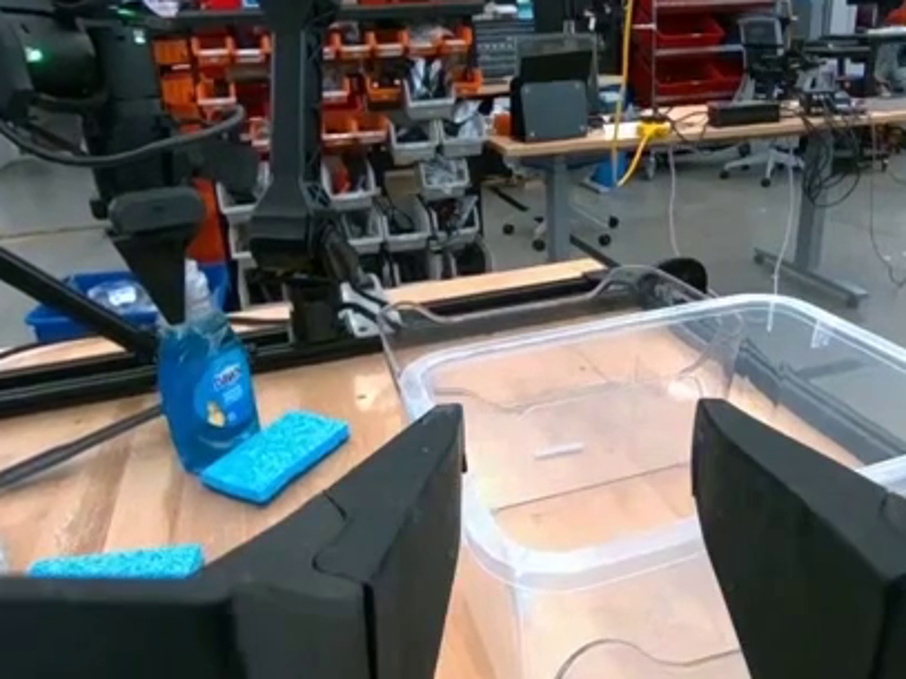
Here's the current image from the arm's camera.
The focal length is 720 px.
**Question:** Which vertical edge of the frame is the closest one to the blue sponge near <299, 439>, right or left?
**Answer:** left

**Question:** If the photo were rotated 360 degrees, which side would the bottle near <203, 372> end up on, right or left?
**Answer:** left

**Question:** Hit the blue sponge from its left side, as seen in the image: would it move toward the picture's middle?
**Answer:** yes

